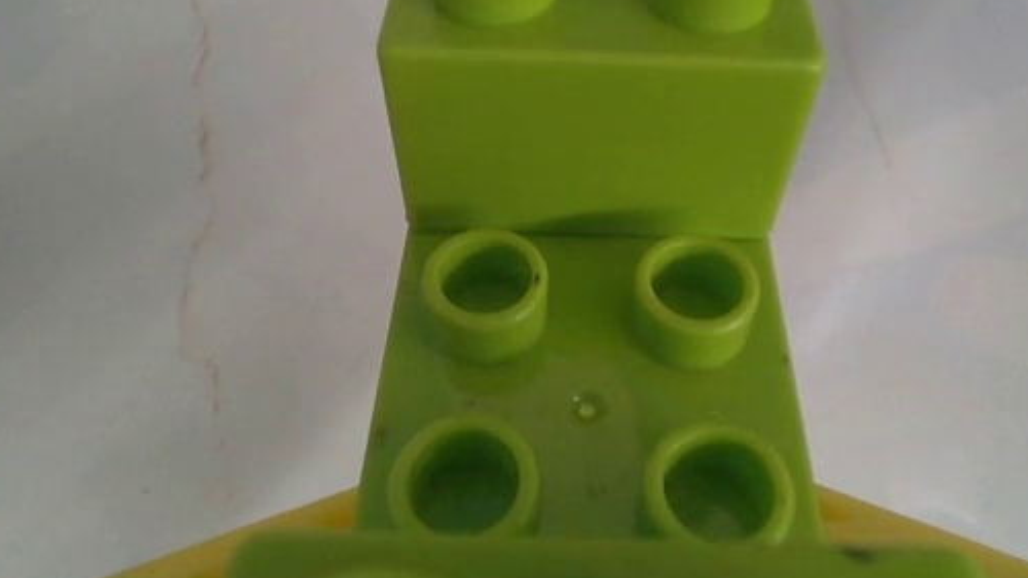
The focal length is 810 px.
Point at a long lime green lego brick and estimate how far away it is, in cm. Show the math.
Location: (586, 120)
Edge pixels: (381, 39), (819, 46)
Size in pixels = √((819 − 381)² + (46 − 39)²) = 438 px
True size ≈ 3.9 cm
Depth = focal length × true size ÷ size in pixels = 810 × 3.9 ÷ 438 = 7.2 cm
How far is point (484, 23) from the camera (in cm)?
7.3
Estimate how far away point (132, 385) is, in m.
0.199
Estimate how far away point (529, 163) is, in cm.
7.9
